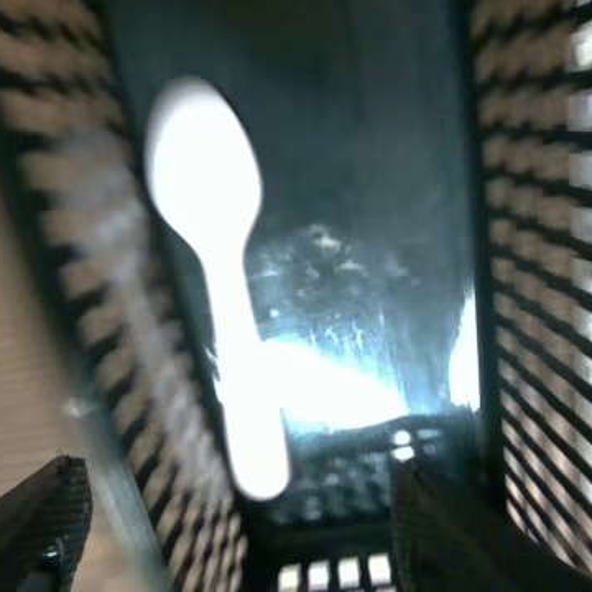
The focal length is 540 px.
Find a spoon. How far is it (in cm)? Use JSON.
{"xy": [203, 171], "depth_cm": 17.5}
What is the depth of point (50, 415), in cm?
22.3
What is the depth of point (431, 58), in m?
0.160
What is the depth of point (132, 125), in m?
0.174
